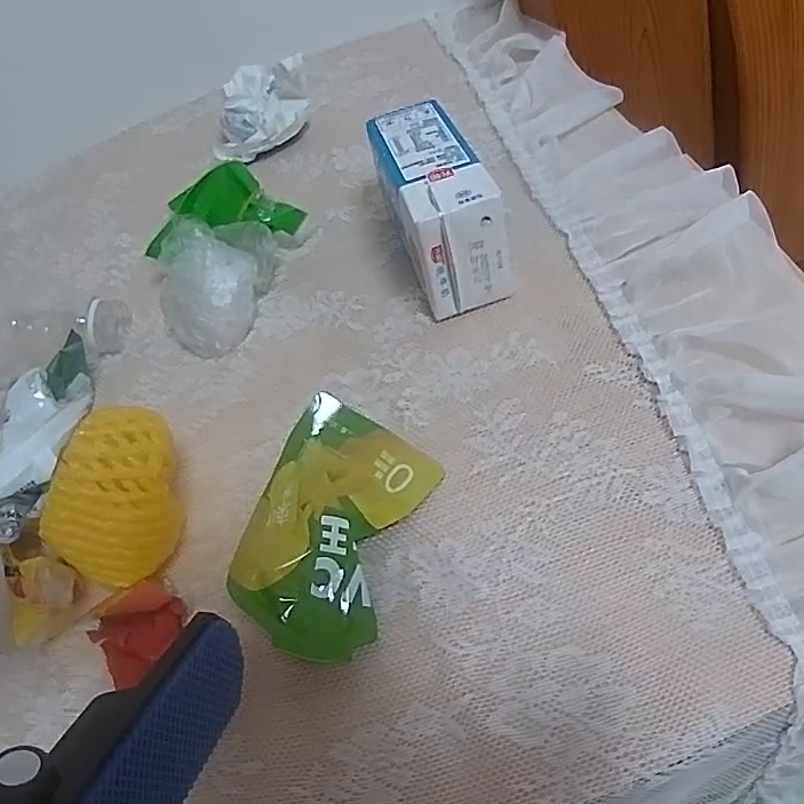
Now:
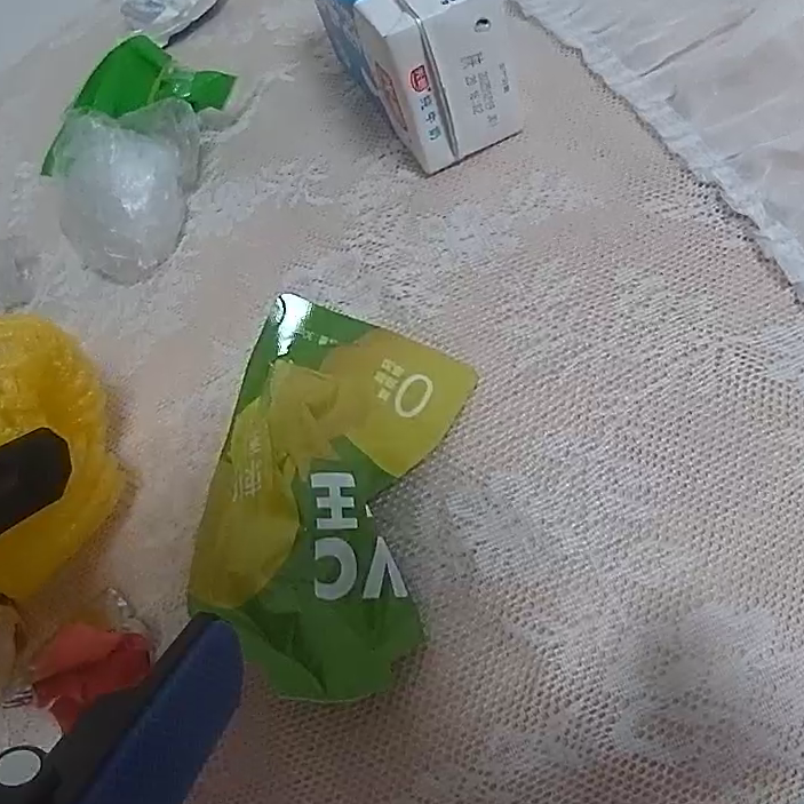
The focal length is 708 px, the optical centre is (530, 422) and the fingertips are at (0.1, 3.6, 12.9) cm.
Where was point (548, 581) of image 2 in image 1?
[465, 614]
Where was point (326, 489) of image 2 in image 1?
[329, 527]
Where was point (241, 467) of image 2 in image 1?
[276, 504]
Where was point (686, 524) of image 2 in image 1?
[565, 591]
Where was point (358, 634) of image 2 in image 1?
[334, 623]
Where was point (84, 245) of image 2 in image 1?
[174, 321]
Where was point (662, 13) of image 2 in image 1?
[634, 213]
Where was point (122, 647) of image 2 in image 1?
[167, 608]
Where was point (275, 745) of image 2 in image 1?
[262, 695]
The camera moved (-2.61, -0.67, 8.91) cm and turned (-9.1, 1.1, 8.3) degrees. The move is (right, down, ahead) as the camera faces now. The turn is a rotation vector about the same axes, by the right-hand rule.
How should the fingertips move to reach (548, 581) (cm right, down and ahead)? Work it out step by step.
Match in image 1: (465, 614)
Lens distortion: small
Corrected for the turn = (465, 614) rotated by (9.1, -1.1, -8.3) degrees = (473, 506)
Disparity in x = 473 - 548 = -75 px
Pixels from centre = 473 - 530 = -57 px
Depth = (focal length * move right - pixels from centre * move ahead) / disparity = (708 * (-2.61) - (-57) * 8.91) / (-75) = (-1847.88 - (-507.87)) / (-75) = -1340.01 / (-75) = 17.9 cm
Right of the camera = (x - centre x) * depth / focal length = (548 - 530) * 17.9 / 708 = 0.5 cm
Down from the camera = (y - centre y) * depth / focal length = (581 - 422) * 17.9 / 708 = 4.0 cm
Offset = (right, down, depth) - fingertips = (0.5, 4.0, 17.9) - (0.1, 3.6, 12.9) = (0.4, 0.4, 5.0) cm
Is that point where the fingertips would close? no
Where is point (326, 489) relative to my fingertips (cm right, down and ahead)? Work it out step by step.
Match in image 1: (329, 527)
Lens distortion: too large to triangulate
Depth: about 16.3 cm
Right of the camera: about -4.9 cm
Down from the camera: about 1.6 cm
Offset = (right, down, depth) - fingertips = (-4.9, 1.6, 16.3) - (0.1, 3.6, 12.9) = (-5.0, -2.0, 3.4) cm
Is that point where the fingertips would close? no
